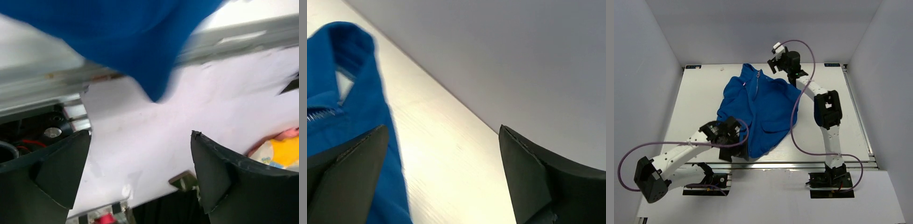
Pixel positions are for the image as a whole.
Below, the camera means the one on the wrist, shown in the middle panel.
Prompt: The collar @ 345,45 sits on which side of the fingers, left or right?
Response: left

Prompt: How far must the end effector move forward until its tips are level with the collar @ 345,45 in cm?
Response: 17.9

